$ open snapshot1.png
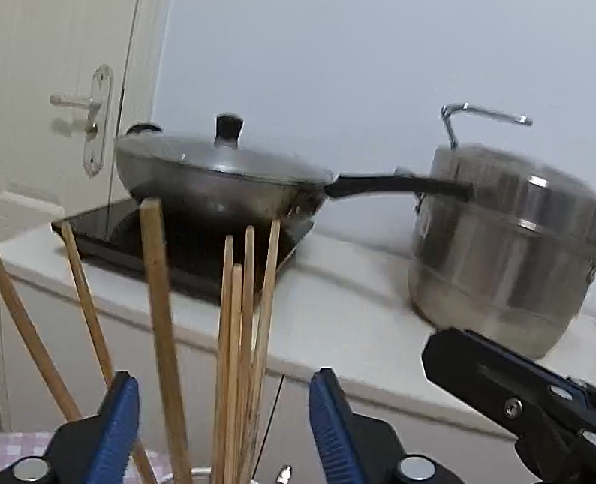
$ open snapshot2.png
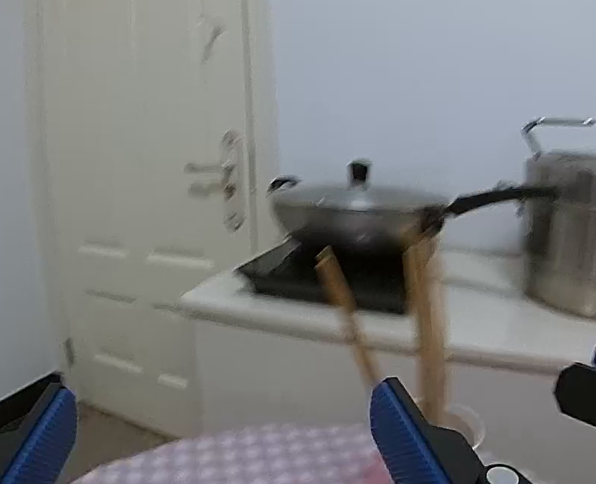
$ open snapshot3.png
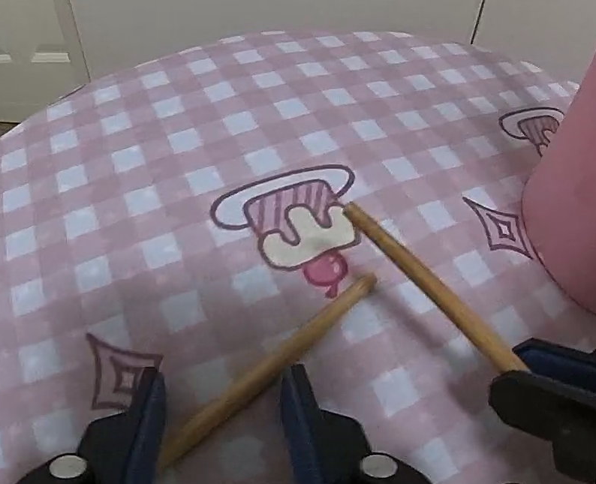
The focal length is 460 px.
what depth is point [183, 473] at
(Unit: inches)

Roughly 4.3 in.

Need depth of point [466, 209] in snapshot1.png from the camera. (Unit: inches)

The depth is 21.4 in.

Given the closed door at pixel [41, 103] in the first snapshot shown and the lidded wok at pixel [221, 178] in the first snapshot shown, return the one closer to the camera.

Should be the lidded wok.

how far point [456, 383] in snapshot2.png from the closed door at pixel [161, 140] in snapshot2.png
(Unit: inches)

Close to 39.9 in.

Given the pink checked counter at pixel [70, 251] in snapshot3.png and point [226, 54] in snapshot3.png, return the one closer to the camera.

The pink checked counter at pixel [70, 251] in snapshot3.png is the nearer one.

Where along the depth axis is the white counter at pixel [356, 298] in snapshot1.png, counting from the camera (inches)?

I'd say 24.8 in.

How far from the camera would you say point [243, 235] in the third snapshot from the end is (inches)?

I'd estimate 23.2 in.

